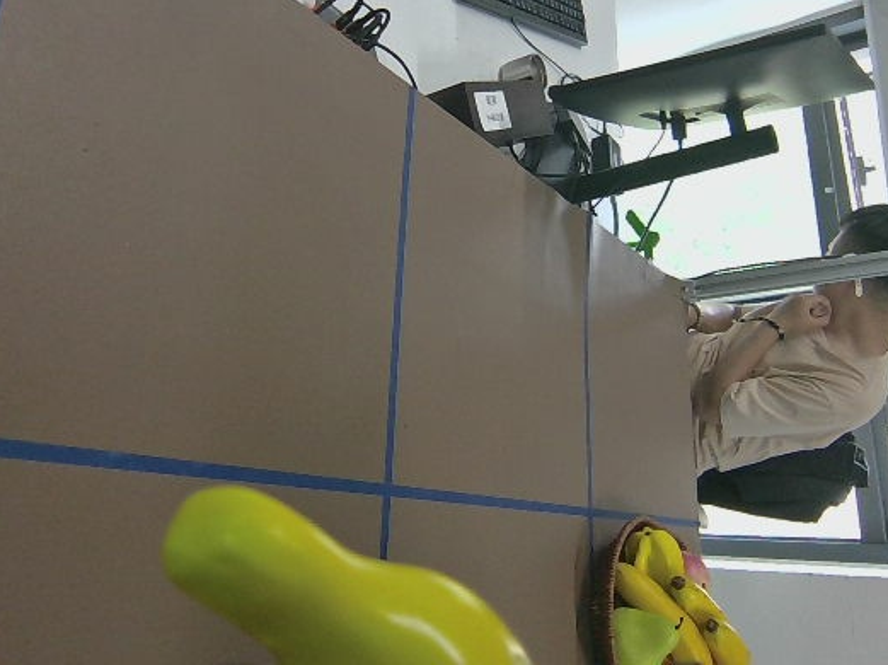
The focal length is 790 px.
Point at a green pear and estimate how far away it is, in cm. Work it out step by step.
Position in the image: (645, 635)
Opposite edges: (614, 636), (677, 636)
Size in the image = 677 − 614 = 63 px
Physical size ≈ 7.0 cm
Depth = focal length × physical size ÷ size in the image = 790 × 7.0 ÷ 63 = 87.8 cm
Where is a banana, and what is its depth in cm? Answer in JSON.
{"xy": [636, 589], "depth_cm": 91.6}
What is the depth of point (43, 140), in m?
0.48
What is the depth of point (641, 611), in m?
0.90
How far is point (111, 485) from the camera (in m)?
0.48
